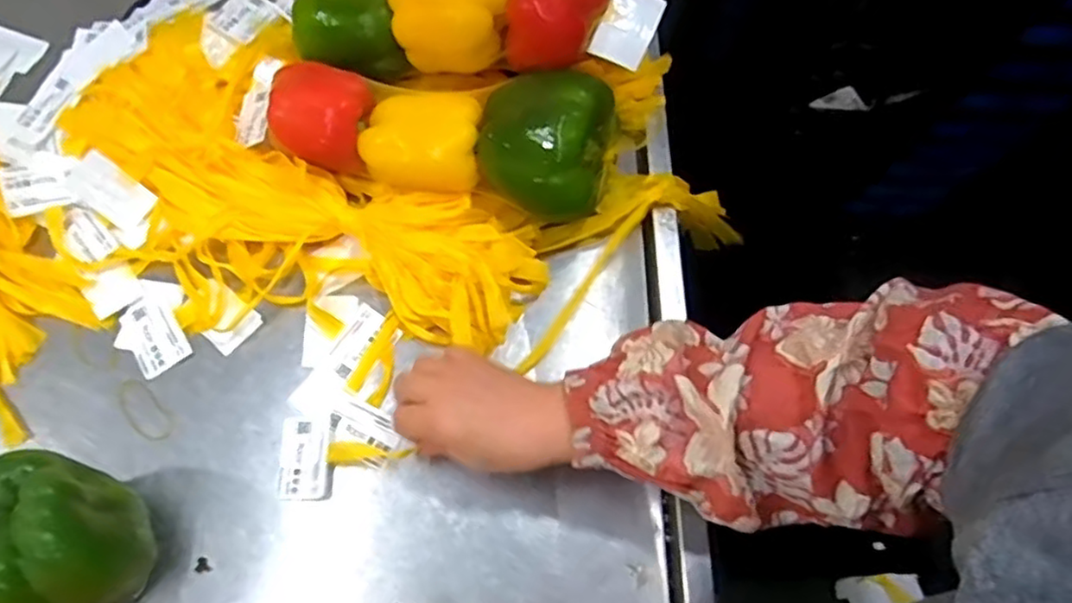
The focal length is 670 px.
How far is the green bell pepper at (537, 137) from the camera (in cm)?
51.7
